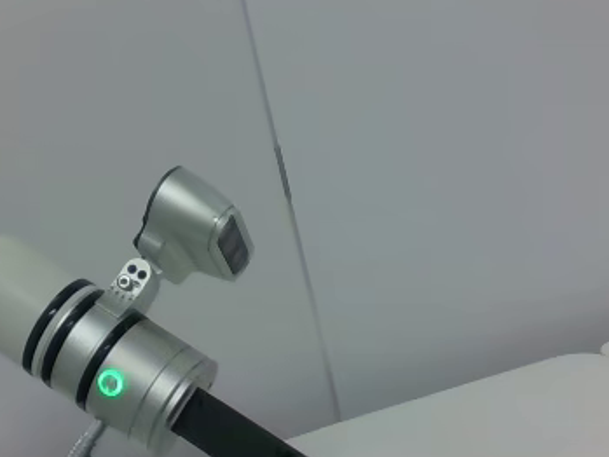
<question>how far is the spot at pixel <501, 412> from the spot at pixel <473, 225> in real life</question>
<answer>The distance is about 24.6 cm.</answer>
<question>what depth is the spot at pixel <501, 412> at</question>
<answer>Depth: 82.3 cm.</answer>
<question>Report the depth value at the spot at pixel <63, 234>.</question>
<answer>92.1 cm.</answer>
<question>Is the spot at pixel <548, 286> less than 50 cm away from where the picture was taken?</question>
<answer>Nope</answer>
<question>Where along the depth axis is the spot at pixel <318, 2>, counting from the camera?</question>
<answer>It's 96.4 cm away.</answer>
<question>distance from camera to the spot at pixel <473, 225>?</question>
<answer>102.3 cm from the camera.</answer>
